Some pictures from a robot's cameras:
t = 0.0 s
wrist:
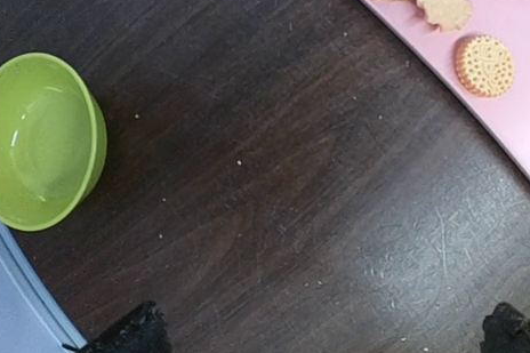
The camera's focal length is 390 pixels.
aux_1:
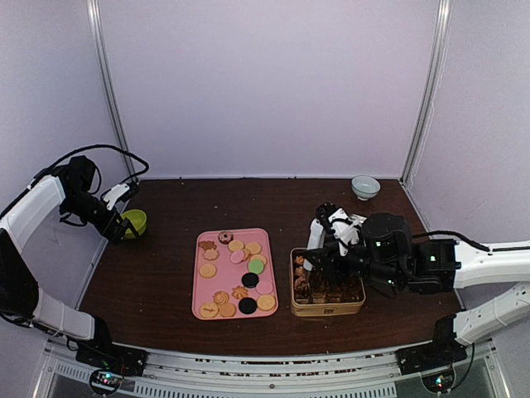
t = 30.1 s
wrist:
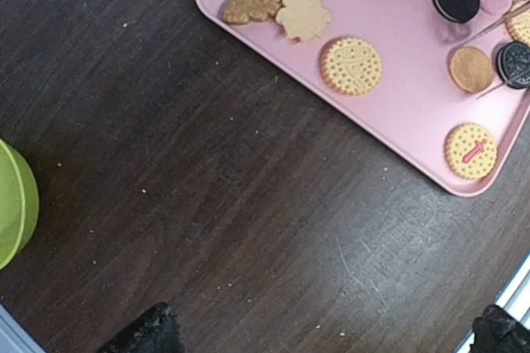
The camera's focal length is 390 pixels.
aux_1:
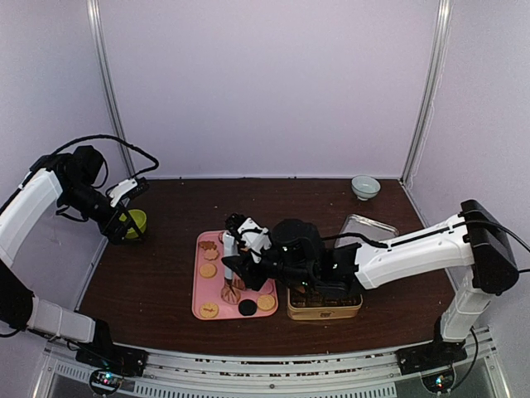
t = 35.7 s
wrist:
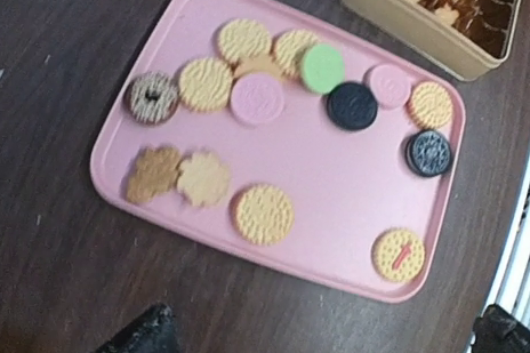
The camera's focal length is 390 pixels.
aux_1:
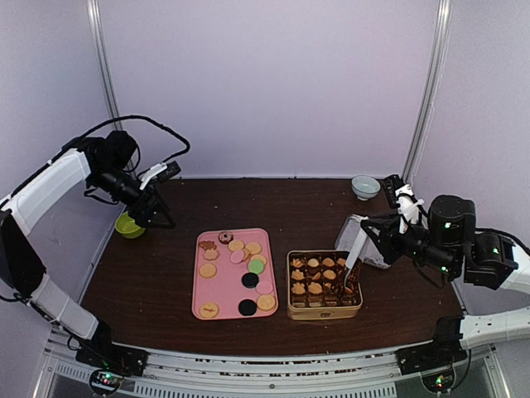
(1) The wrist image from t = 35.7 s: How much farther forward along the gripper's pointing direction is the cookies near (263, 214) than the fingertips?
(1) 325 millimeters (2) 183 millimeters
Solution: (2)
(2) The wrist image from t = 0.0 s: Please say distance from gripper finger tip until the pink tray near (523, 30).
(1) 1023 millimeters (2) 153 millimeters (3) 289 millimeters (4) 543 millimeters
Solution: (3)
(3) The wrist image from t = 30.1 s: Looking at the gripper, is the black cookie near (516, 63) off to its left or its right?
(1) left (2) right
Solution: (2)
